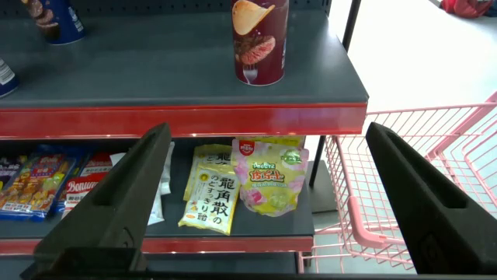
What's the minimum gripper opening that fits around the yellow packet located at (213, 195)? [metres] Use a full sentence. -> The estimated width of the yellow packet located at (213, 195) is 0.117 metres.
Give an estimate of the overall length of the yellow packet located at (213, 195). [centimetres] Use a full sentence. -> Tip to tip, the yellow packet located at (213, 195) measures about 17.7 centimetres.
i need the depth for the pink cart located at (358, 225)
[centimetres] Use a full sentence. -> The distance between the lens and the pink cart located at (358, 225) is 41.3 centimetres.
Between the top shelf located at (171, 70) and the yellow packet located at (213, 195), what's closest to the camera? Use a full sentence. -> Of the two, the top shelf located at (171, 70) and the yellow packet located at (213, 195), the one nearest the camera is the top shelf.
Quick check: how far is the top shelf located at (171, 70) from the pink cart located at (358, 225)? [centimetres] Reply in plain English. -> Straight-line distance, the top shelf located at (171, 70) to the pink cart located at (358, 225): 37.9 centimetres.
